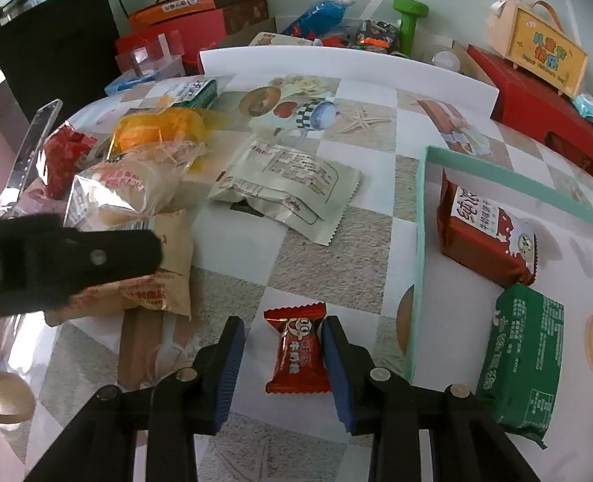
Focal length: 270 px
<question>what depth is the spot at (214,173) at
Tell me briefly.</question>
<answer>The spot at (214,173) sits 19.4 centimeters from the camera.</answer>
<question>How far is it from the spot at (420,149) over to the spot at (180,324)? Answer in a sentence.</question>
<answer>As the crow flies, the spot at (420,149) to the spot at (180,324) is 21.8 centimeters.</answer>
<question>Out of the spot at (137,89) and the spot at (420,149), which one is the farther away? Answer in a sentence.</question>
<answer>Of the spot at (137,89) and the spot at (420,149), the camera is farther from the spot at (137,89).</answer>
